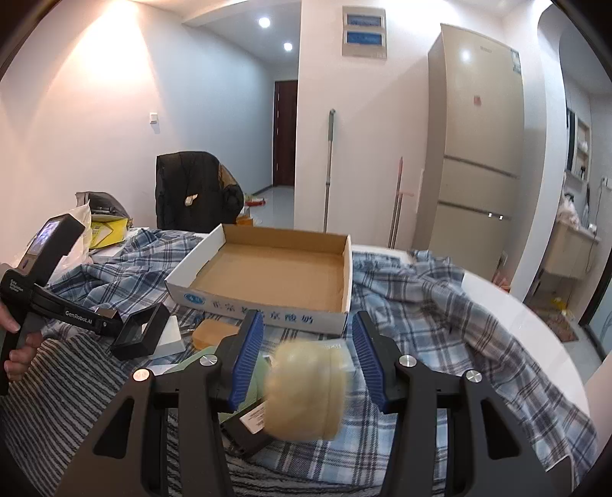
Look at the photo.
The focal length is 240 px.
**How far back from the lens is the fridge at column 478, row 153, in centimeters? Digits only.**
88.3

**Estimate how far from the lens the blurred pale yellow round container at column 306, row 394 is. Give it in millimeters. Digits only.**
82

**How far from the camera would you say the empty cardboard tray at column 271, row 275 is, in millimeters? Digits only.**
359

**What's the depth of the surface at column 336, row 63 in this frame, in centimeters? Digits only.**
124.6

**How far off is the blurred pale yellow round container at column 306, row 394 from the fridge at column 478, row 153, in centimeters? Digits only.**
133.4

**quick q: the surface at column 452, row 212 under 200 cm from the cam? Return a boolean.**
true

